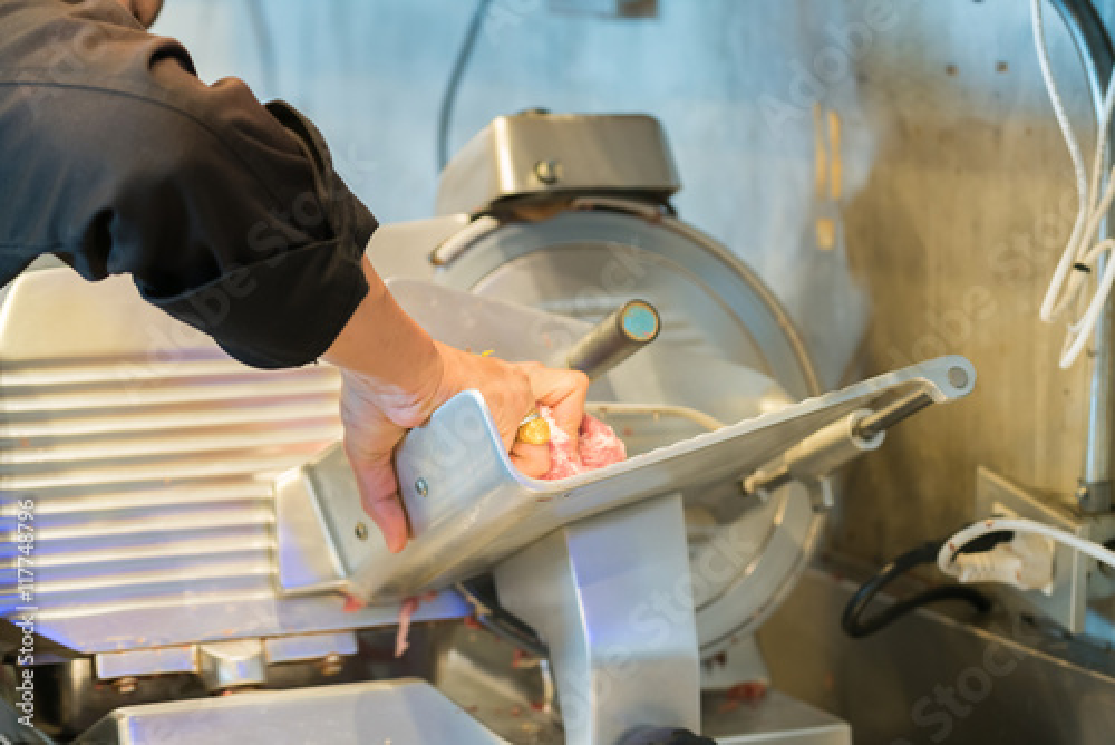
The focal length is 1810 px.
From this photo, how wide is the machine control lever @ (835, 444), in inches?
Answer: 1.0 in
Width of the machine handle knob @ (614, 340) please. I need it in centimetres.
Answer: 2.5 cm
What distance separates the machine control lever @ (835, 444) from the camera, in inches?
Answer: 45.9 in
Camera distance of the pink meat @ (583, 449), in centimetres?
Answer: 109.6 cm
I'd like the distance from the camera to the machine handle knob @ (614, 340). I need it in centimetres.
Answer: 108.7 cm
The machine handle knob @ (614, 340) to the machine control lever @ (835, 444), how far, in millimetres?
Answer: 177 mm
